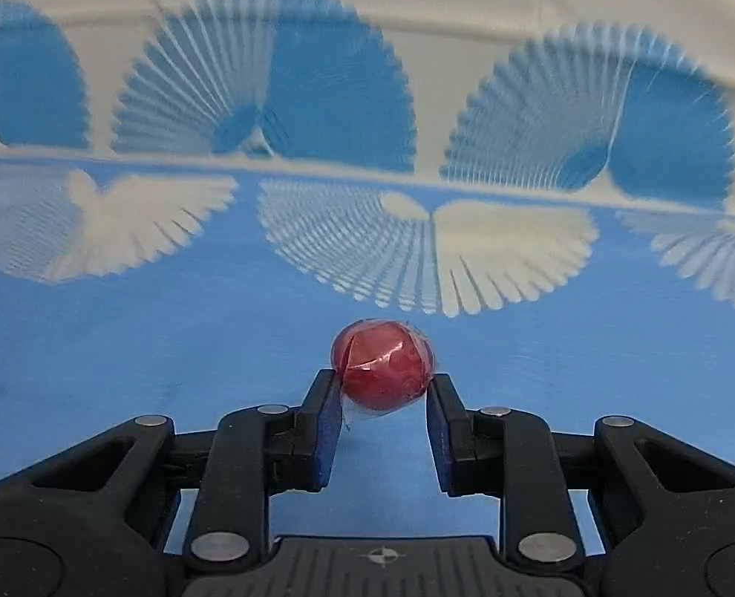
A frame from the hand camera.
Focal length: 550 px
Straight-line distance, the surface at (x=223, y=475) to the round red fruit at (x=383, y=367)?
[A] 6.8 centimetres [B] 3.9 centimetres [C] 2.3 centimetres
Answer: [A]
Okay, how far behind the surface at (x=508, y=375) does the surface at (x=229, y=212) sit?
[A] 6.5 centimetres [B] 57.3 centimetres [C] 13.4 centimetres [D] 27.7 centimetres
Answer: [C]
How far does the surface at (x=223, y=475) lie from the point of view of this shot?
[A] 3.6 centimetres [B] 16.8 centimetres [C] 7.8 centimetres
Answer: [C]
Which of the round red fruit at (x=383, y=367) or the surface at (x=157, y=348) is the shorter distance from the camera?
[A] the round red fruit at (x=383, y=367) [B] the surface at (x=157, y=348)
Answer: [A]
